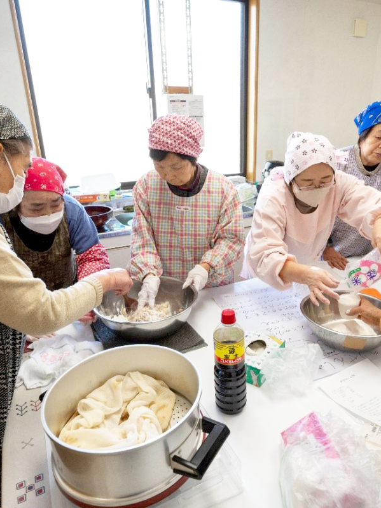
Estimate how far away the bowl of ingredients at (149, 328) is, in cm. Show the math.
Opposite edges: (93, 310), (198, 296)
Real size ≈ 39.6 cm
Size in pixels = √((198 - 93)² + (310 - 296)²) = 106 px
Focal length ≈ 350 px
Depth = focal length · real size / size in pixels = 350 · 39.6 / 106 = 130.8 cm
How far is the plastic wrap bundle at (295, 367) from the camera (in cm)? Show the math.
Opposite edges: (260, 370), (317, 370)
Real size ≈ 15.8 cm
Size in pixels = 317 - 260 = 57 px
Depth = focal length · real size / size in pixels = 350 · 15.8 / 57 = 97.0 cm
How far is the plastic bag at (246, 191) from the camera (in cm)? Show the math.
Opposite edges: (238, 194), (256, 187)
Real size ≈ 18.2 cm
Size in pixels = √((256 - 238)² + (194 - 187)²) = 19 px
Depth = focal length · real size / size in pixels = 350 · 18.2 / 19 = 335.3 cm
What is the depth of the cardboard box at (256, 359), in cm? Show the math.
Opposite edges: (258, 332), (258, 387)
Real size ≈ 16.1 cm
Size in pixels = 387 - 332 = 55 px
Depth = focal length · real size / size in pixels = 350 · 16.1 / 55 = 102.5 cm
